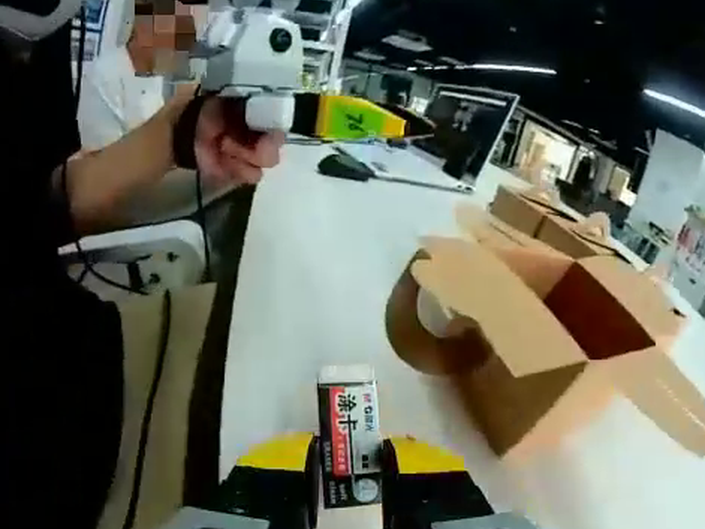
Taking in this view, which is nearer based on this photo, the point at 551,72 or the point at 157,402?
the point at 157,402

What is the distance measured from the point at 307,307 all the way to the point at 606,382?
7.90 inches

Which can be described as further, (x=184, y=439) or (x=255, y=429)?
(x=184, y=439)

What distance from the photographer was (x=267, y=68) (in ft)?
0.67

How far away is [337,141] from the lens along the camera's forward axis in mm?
878

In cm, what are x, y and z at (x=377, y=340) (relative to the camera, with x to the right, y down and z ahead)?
(1.7, 5.1, 20.7)

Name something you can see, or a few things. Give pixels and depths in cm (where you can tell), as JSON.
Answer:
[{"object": "white table", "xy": [315, 288], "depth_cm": 24.7}, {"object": "opened paper box", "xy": [569, 325]}, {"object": "small white-sleeved eraser", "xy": [346, 430], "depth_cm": 10.2}]

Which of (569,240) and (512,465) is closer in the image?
(512,465)

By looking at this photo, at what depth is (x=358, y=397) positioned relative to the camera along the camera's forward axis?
0.359ft

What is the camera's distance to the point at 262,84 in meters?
0.21

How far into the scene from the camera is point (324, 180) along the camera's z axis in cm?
51.7

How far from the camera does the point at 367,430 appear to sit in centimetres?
10.2

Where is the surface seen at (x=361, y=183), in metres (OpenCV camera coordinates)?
(0.016, -0.142, 0.540)

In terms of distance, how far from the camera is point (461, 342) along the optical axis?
0.368 ft

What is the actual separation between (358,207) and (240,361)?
299mm

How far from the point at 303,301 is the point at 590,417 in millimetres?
231

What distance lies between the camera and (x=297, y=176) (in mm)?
512

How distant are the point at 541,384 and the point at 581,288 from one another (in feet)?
0.38
